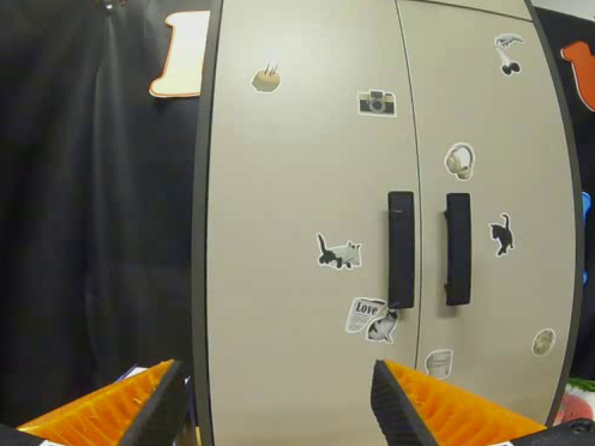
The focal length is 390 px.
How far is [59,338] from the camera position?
696 mm

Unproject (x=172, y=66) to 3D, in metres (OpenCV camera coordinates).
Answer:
(-0.319, -0.451, 0.867)

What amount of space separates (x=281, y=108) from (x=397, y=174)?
16.4 cm

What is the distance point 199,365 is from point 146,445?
0.352 metres

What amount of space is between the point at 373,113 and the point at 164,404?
1.370 ft

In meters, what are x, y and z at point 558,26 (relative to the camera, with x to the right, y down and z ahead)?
(0.860, -0.694, 0.870)

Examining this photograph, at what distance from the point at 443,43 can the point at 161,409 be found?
0.550 m

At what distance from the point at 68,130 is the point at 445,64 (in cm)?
80.8

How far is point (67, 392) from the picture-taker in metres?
0.684

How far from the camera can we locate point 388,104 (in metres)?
0.443

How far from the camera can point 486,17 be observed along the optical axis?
0.458 meters

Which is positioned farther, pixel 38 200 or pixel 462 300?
pixel 38 200

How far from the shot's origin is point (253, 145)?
0.432 metres

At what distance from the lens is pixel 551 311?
0.440 m

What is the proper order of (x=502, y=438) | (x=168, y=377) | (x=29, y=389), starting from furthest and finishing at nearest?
(x=29, y=389) > (x=168, y=377) > (x=502, y=438)

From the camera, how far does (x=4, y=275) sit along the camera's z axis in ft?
1.866

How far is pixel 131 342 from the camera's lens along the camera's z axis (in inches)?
33.29

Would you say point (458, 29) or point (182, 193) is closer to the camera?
point (458, 29)

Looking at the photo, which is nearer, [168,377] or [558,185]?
[168,377]

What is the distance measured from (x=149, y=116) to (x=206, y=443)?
2.668 ft

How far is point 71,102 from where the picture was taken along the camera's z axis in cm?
77.5

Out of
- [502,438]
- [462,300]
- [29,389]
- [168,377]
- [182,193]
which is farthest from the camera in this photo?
[182,193]

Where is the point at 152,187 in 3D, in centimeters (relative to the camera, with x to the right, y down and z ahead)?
(-34.4, -9.3, 86.4)
